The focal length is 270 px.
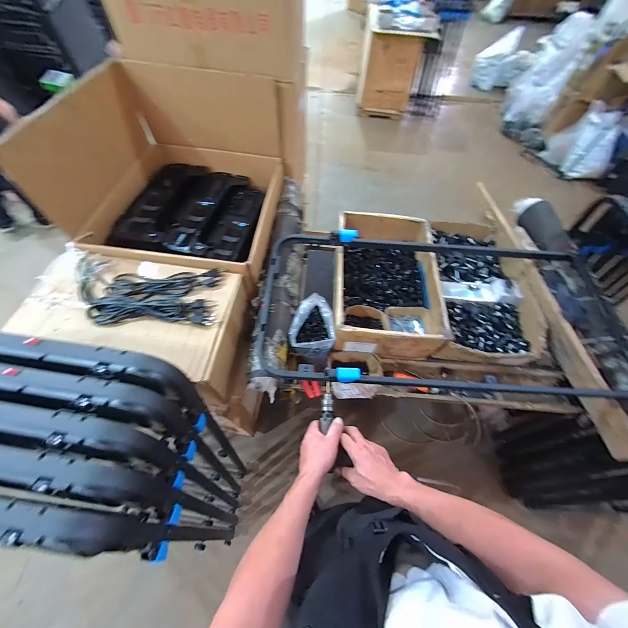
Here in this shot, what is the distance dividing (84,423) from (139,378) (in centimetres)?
10.5

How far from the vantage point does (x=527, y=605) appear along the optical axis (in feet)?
0.832

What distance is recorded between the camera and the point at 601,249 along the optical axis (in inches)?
47.85

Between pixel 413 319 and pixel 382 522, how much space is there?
717mm

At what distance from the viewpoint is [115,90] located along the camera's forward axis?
88.7 cm

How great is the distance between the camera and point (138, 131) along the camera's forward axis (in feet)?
3.338

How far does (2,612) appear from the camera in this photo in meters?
1.066

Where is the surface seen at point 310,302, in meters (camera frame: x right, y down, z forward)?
(-0.011, -0.036, 0.867)

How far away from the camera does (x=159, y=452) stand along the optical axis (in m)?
0.554

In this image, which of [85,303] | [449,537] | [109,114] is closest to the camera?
[449,537]

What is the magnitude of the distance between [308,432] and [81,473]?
0.405 metres

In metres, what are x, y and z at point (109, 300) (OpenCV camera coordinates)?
(-0.565, -0.036, 0.750)

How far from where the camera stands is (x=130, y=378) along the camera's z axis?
522 mm

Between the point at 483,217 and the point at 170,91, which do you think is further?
the point at 483,217

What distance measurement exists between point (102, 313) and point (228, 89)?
842 millimetres

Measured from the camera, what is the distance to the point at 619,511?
3.962ft

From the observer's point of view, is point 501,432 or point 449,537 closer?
point 449,537

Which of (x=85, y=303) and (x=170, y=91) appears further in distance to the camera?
(x=170, y=91)

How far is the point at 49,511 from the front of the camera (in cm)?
40.4

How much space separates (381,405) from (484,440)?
59.6 cm

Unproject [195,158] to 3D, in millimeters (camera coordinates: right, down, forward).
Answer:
(-491, -639, 1119)

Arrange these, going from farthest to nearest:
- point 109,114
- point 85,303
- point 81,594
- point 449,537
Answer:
point 81,594 → point 109,114 → point 85,303 → point 449,537

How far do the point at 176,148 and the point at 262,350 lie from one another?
939 mm
